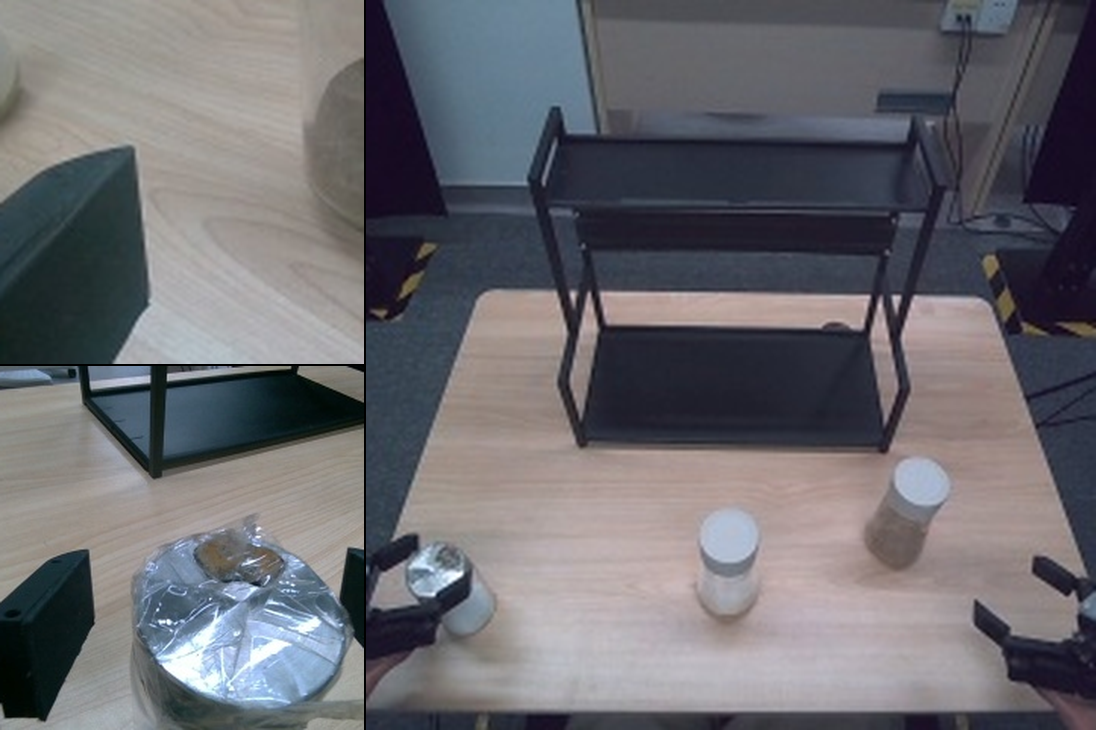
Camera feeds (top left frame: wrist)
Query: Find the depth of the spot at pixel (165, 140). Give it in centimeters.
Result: 30.5 centimeters.
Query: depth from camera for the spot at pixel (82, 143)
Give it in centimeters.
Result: 31.7 centimeters.
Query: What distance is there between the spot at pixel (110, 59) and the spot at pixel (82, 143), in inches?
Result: 2.4 inches.
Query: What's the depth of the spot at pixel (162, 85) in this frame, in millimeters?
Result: 336 millimeters.
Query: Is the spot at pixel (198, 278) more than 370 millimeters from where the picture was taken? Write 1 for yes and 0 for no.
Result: 0
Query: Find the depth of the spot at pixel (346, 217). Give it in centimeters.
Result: 23.4 centimeters.
